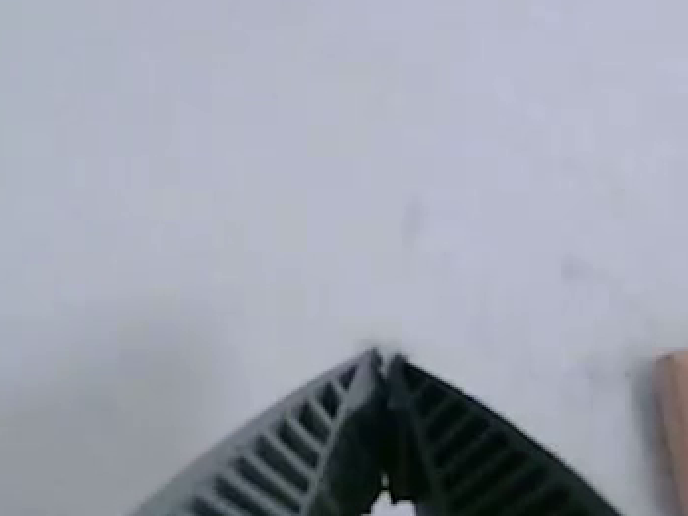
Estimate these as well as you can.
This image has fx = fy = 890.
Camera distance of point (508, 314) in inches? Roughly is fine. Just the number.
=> 7
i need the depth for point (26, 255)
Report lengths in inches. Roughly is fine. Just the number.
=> 7
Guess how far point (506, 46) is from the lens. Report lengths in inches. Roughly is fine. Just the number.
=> 8
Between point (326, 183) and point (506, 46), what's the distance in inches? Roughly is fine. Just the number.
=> 2
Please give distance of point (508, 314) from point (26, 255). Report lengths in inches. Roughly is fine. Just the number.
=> 4
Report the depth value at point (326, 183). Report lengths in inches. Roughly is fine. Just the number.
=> 7
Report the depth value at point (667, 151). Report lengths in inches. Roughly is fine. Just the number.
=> 7
